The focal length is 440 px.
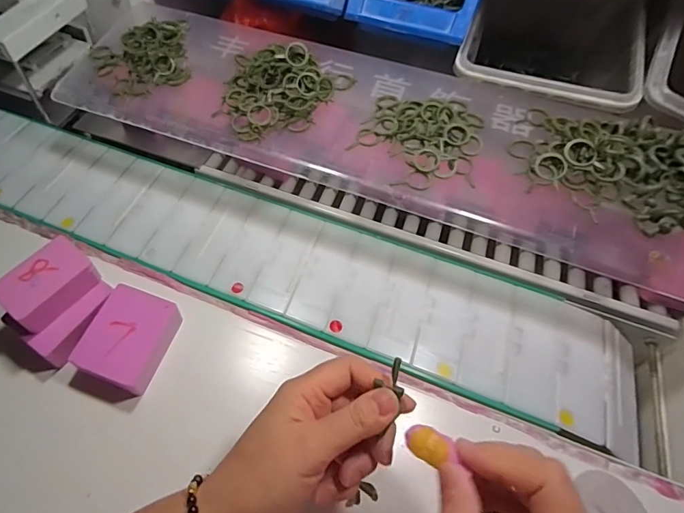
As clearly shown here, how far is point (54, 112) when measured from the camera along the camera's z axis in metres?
0.49

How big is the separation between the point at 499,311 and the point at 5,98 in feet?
2.18

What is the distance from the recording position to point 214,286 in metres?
0.40

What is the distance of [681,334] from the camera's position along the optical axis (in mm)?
446

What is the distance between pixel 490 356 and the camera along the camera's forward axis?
15.65 inches

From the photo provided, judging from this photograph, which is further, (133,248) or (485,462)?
(133,248)

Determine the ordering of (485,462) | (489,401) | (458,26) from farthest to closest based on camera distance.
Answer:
1. (458,26)
2. (489,401)
3. (485,462)

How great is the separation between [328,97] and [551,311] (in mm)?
281

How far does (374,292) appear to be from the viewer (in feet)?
1.36

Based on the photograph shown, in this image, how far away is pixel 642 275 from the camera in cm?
44.6

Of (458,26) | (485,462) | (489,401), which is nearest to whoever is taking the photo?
(485,462)

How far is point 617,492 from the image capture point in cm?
33.1

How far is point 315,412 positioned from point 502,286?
0.23 meters

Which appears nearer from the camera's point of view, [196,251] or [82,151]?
[196,251]

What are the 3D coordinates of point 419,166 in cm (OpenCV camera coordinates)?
(6.3, -7.6, 37.1)

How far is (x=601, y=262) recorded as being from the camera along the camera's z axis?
46.0 centimetres

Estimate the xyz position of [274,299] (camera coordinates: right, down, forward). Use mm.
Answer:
(-64, 38, 399)

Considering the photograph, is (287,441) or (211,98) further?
(211,98)

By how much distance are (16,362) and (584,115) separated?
537 millimetres

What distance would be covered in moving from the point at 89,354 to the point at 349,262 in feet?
0.78

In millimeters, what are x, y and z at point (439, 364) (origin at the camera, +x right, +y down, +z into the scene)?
(78, 88, 384)

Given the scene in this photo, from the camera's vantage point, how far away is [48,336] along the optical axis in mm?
331

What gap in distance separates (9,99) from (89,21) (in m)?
0.17
